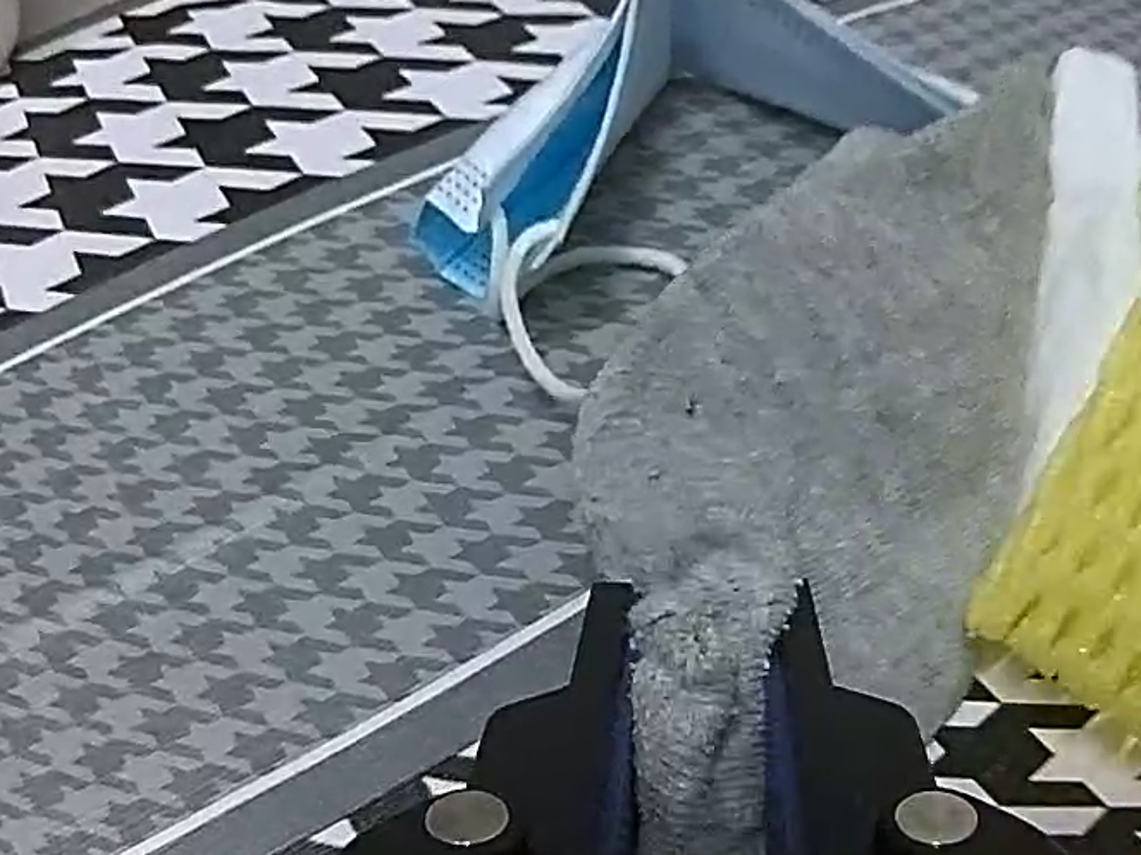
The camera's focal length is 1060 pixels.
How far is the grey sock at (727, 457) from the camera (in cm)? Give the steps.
Real size: about 5.9 cm
Edge pixels: (584, 395), (981, 568)
Apparent size = sqrt((981 - 584)^2 + (568 - 395)^2) = 433 px
Depth = focal length * real size / apparent size = 1060 * 5.9 / 433 = 14.4 cm
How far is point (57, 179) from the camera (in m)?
0.215
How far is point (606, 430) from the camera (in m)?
0.145
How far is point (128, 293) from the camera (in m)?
0.192
